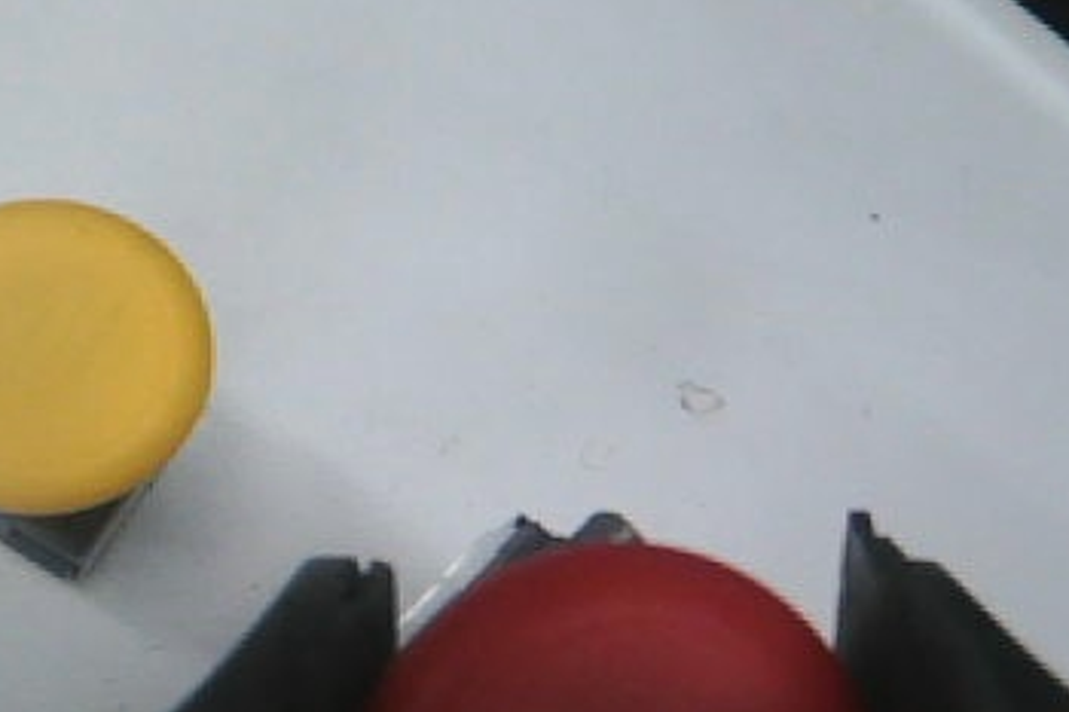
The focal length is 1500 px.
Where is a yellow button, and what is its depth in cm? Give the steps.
Position in the image: (41, 337)
Opposite edges: (44, 203), (44, 511)
Size in the image = 511 - 203 = 308 px
True size ≈ 3.7 cm
Depth = focal length × true size / size in the image = 1500 × 3.7 / 308 = 18.0 cm
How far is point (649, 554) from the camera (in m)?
0.114
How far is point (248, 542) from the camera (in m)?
0.252
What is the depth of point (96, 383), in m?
0.180
